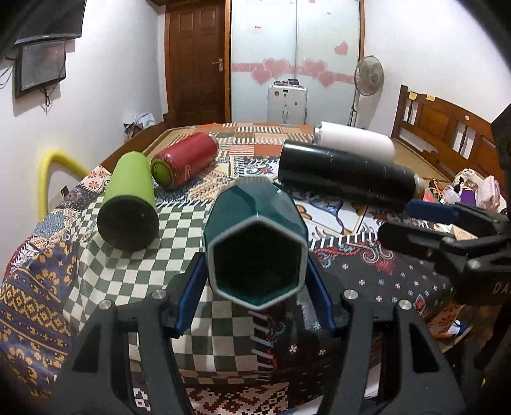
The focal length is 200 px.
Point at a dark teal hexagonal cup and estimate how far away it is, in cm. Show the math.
Location: (255, 220)
Edges: (204, 250), (307, 237)
Apparent size = √((307 − 204)² + (250 − 237)²) = 104 px
Physical size ≈ 4.7 cm
Depth = focal length × physical size ÷ apparent size = 200 × 4.7 ÷ 104 = 9.0 cm
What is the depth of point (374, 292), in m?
0.131
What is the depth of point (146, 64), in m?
1.602
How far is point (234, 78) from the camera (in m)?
1.734
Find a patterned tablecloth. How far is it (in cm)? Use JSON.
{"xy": [105, 280], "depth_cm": 13.5}
